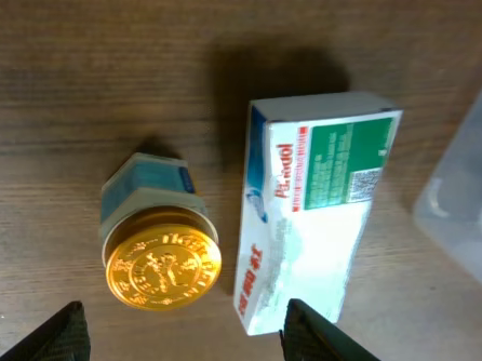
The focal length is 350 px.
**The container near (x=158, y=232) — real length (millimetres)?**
60

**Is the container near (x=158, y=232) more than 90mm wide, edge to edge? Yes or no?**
no

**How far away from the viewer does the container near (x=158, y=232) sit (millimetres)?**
109

